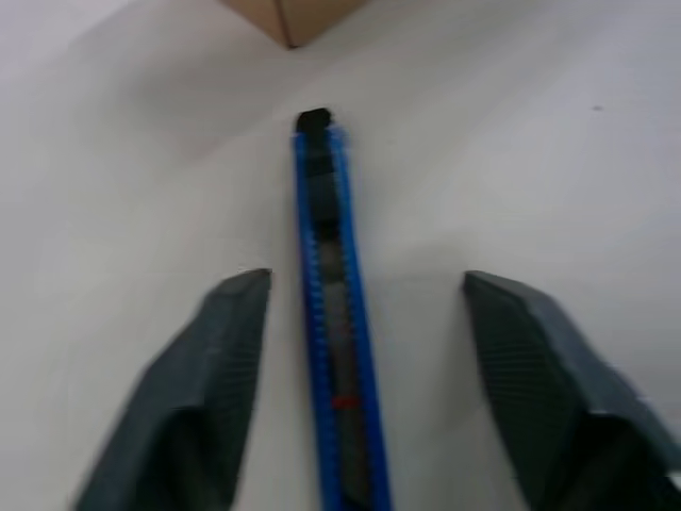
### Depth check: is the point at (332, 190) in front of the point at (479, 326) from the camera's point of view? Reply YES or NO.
NO

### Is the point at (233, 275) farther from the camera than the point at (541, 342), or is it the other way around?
the point at (233, 275)

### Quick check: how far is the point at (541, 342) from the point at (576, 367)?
roughly 0.008 metres

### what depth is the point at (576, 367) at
roughly 0.064 metres

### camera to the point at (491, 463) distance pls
roughly 0.077 metres

